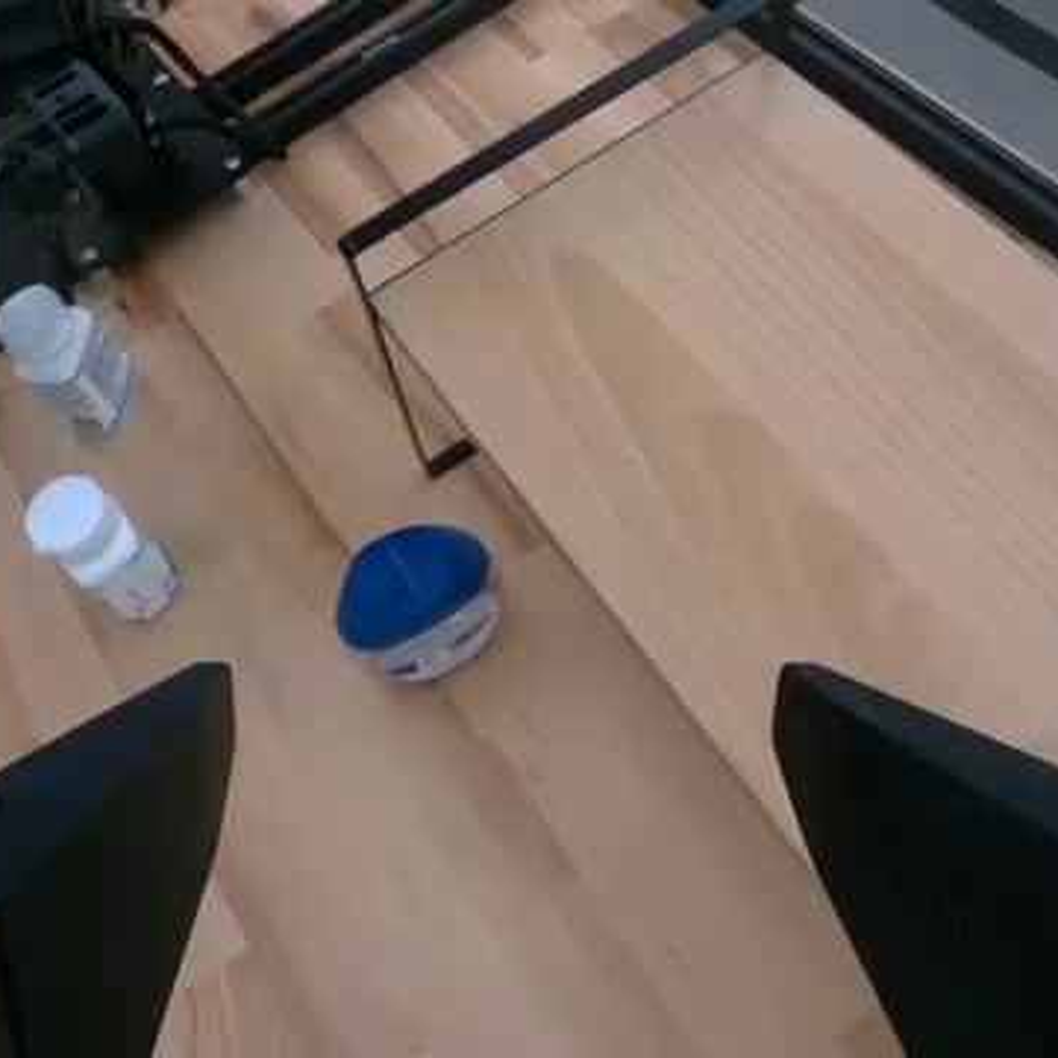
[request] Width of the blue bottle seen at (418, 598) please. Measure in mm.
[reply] around 74 mm
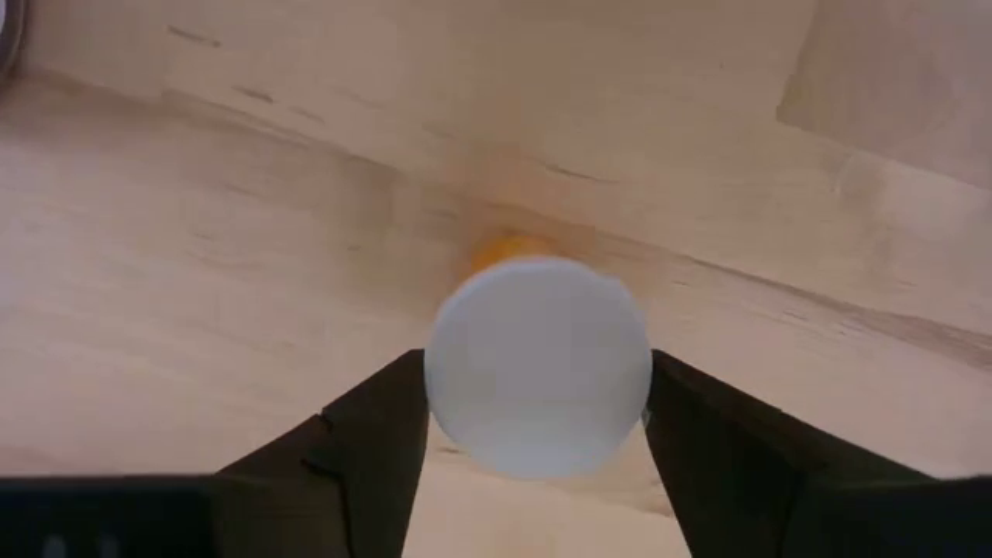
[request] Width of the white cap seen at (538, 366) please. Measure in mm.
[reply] around 44 mm
